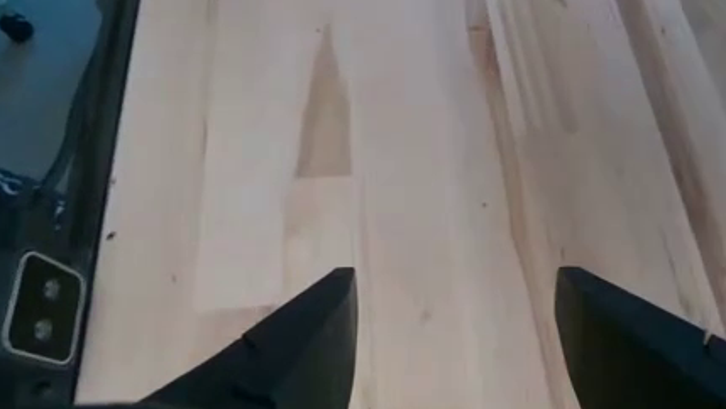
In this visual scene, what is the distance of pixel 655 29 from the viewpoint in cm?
33.9

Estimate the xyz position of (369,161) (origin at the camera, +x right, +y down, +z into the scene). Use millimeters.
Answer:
(5, -25, 311)

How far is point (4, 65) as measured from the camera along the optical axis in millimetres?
1421

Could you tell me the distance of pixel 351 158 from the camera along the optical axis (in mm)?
313

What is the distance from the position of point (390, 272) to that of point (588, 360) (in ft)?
0.649

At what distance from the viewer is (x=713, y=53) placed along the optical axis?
0.328 meters

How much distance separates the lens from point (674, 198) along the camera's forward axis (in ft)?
0.949

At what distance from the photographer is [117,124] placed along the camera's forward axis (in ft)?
1.093

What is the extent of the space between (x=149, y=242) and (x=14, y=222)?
6.0cm

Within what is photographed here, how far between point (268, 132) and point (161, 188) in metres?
0.066

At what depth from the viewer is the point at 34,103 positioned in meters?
1.365

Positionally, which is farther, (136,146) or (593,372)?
(136,146)

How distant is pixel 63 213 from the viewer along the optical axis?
293mm

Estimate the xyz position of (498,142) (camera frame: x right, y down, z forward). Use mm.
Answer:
(79, -36, 311)

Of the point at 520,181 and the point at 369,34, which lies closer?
the point at 520,181

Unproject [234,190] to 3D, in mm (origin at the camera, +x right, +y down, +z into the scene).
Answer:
(-70, -8, 309)

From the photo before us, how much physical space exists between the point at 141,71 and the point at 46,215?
4.50 inches

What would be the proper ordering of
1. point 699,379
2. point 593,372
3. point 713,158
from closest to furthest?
point 699,379 → point 593,372 → point 713,158

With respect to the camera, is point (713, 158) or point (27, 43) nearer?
point (713, 158)

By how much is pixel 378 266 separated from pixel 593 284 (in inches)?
7.72

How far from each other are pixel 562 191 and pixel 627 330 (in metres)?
0.235

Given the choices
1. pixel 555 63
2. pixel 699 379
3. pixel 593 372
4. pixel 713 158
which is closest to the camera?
pixel 699 379

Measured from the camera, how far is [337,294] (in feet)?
0.296
